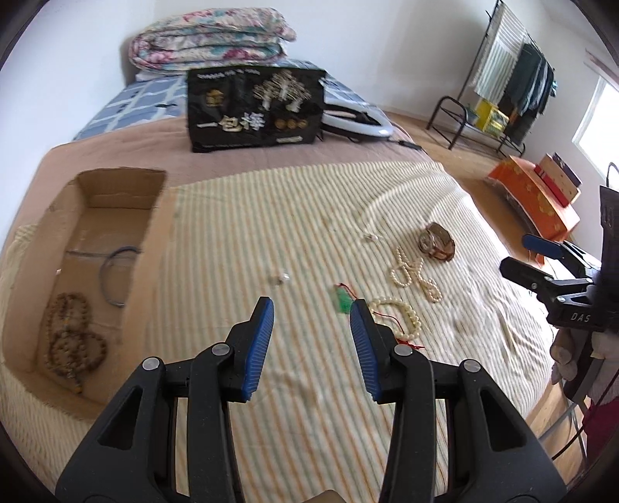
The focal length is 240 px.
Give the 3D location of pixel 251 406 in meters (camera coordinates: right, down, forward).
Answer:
(-0.049, 0.135, 0.161)

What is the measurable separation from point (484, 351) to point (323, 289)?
23.2 cm

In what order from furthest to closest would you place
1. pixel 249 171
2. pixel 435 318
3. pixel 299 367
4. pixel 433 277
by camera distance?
pixel 249 171 → pixel 433 277 → pixel 435 318 → pixel 299 367

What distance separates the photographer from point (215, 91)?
295 mm

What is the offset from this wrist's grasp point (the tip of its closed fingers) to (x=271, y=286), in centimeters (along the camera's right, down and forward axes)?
(-3.8, 0.8, 10.4)

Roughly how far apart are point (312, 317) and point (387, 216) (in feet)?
0.63

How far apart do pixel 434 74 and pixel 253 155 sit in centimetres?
207.5

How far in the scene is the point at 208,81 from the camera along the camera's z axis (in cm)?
27.9

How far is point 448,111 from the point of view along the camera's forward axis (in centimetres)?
151.4

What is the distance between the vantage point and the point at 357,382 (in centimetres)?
19.1

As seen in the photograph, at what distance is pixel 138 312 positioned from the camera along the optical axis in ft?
0.50

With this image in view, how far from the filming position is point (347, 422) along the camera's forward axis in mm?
165

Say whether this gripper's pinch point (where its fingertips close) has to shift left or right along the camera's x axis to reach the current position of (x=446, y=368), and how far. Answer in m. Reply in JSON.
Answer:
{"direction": "right", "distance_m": 0.049}

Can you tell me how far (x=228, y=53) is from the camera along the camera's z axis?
0.75m

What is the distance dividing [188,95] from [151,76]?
81.1cm

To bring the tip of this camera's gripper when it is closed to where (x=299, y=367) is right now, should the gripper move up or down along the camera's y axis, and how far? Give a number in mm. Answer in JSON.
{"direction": "down", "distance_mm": 74}

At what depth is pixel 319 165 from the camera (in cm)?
37.2

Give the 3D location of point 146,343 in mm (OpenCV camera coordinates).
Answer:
(-150, 91, 167)

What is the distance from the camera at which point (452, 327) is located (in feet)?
0.80

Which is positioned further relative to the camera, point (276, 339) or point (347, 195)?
point (347, 195)

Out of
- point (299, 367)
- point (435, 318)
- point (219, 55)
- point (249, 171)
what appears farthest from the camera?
point (219, 55)

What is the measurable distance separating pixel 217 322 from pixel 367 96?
1947mm

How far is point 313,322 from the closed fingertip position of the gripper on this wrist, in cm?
9.8

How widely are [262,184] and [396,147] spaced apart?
35.8cm

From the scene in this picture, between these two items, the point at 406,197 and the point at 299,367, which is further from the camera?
the point at 406,197

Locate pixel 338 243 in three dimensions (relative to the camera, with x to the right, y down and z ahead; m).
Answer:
(0.034, -0.001, 0.286)

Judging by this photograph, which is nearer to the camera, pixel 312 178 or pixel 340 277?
pixel 340 277
